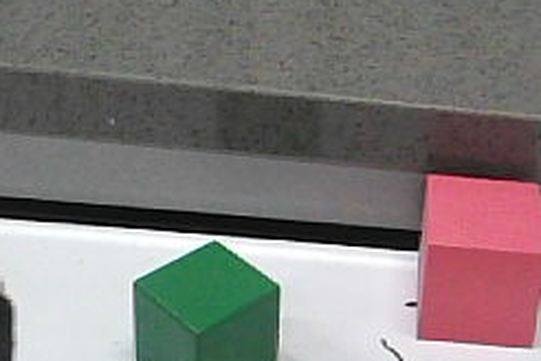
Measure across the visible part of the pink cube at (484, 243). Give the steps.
True size ≈ 8.0 cm
Edges: (477, 341), (490, 181)
Apparent size = √((490 − 477)² + (341 − 181)²) = 161 px
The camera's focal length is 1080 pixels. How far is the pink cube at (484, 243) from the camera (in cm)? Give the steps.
Depth = focal length × true size / apparent size = 1080 × 8.0 / 161 = 53.7 cm
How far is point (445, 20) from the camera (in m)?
0.649
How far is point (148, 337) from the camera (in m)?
0.492
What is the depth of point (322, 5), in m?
0.654
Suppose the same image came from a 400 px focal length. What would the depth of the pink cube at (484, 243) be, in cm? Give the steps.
Depth = focal length × true size / apparent size = 400 × 8.0 / 161 = 19.9 cm
